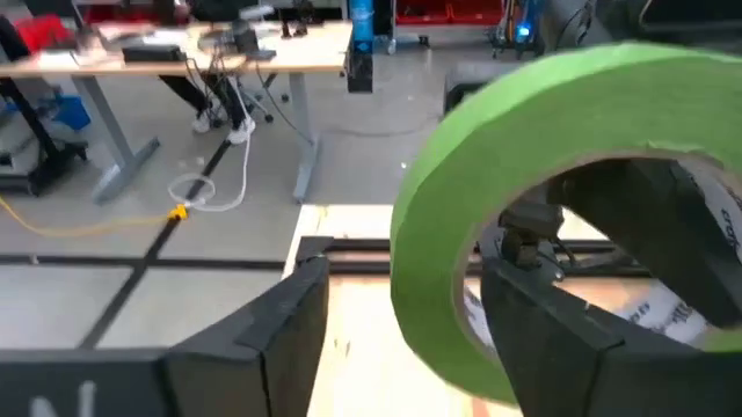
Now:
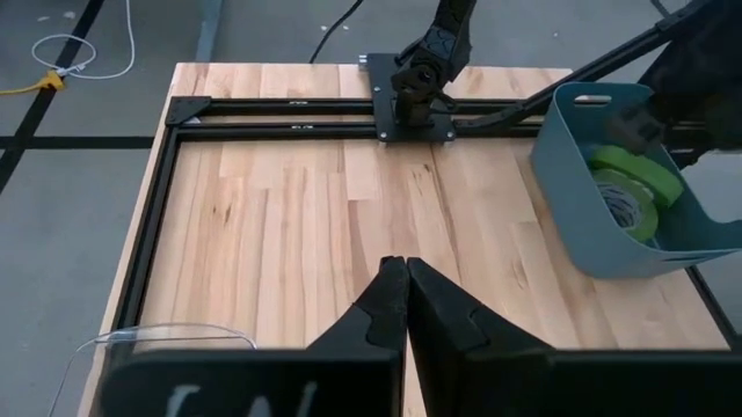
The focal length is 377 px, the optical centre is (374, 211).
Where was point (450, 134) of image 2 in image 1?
[558, 275]
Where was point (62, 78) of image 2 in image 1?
[187, 210]
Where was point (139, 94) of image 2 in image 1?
[244, 223]
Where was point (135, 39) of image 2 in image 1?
[246, 179]
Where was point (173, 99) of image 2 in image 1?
[302, 238]
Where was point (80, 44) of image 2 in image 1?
[204, 183]
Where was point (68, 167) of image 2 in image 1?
[179, 286]
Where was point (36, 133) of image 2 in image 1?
[160, 256]
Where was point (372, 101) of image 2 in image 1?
[477, 242]
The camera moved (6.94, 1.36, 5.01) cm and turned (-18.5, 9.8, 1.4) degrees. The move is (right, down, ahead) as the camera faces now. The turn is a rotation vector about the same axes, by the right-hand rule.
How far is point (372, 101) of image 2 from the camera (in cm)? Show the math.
Same point in image 1: (477, 242)
Lens distortion: small
Corrected for the turn = (477, 242) rotated by (18.5, -9.8, -1.4) degrees = (411, 117)
Parallax in x = 411 − 372 = 39 px
Pixels from centre = 411 − 374 = 37 px
Depth = (focal length × move right − pixels from centre × move ahead) / parallax = (377 × 6.94 − 37 × 5.01) / 39 = (2616.38 − 185.37) / 39 = 2431.01 / 39 = 62.3 cm
